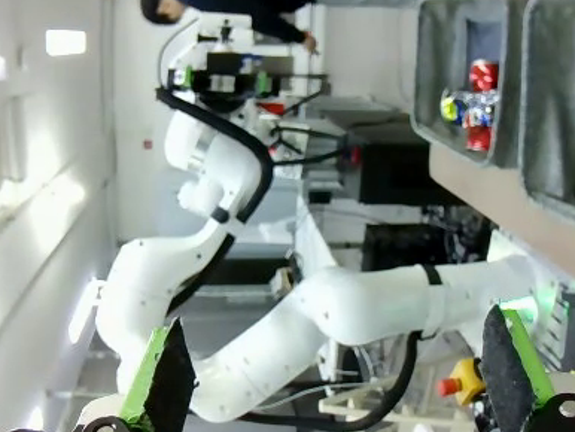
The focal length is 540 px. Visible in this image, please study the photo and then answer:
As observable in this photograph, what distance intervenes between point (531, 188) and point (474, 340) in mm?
447

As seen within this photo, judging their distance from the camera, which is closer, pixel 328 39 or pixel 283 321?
pixel 283 321

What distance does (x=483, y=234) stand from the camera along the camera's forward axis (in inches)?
96.96

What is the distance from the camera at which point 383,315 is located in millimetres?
821

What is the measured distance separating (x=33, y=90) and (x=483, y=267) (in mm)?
3387

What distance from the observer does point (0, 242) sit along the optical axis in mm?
2823

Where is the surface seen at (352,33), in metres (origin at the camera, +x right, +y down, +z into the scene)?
(0.573, -1.621, 4.686)

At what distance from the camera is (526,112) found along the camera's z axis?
1.740 ft

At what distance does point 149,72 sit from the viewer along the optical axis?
223.57 inches

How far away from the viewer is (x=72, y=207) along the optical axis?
164.94 inches

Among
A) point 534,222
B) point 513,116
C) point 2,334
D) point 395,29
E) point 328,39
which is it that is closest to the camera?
point 513,116

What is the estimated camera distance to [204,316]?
5.115m

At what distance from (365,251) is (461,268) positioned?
2044mm

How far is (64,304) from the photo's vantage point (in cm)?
405.3

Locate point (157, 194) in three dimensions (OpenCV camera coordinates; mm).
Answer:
(-1449, -231, 5993)

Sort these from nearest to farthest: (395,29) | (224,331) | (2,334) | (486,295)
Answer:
1. (486,295)
2. (2,334)
3. (395,29)
4. (224,331)

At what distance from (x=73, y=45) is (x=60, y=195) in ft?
4.411

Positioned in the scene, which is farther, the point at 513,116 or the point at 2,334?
the point at 2,334

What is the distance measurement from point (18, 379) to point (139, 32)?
3929mm

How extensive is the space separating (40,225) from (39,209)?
111 millimetres

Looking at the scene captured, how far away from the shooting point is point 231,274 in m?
5.760

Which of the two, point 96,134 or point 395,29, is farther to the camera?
point 96,134

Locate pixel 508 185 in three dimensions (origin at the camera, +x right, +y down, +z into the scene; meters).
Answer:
(0.310, -0.041, 0.729)
